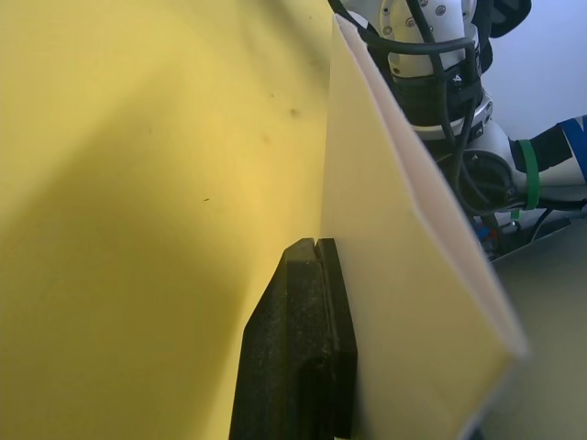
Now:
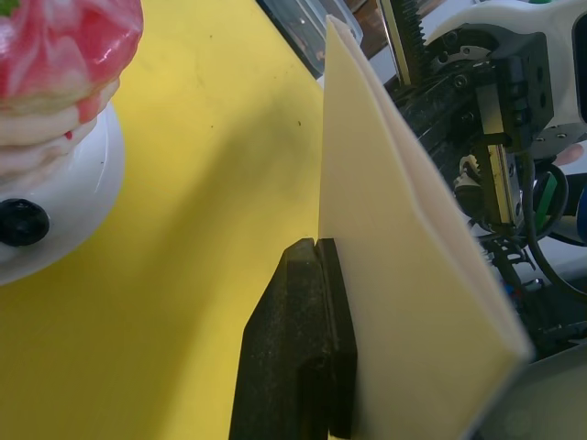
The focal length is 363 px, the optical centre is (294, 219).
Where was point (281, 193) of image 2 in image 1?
[273, 85]
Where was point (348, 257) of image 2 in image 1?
on the gripper
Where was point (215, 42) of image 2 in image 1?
out of view
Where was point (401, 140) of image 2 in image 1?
on the gripper
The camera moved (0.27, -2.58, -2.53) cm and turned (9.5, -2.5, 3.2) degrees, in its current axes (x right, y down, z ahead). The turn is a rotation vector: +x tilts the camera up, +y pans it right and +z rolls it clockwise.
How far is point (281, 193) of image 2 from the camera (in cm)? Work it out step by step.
Same point in image 1: (273, 85)
Lens distortion: small
Corrected for the turn = (273, 85) rotated by (-9.5, 2.5, -3.2) degrees = (284, 151)
Shift in y = 151 - 193 = -42 px
Pixels from centre = 151 - 219 = -68 px
Depth = (focal length * move down - pixels from centre * move ahead) / shift = (363 * (-2.58) - (-68) * (-2.53)) / (-42) = (-936.54 - 172.04) / (-42) = -1108.58 / (-42) = 26.4 cm
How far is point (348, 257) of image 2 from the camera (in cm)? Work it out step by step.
Same point in image 1: it moves with the camera, so can't triangulate
Depth by eye ~ 6.7 cm
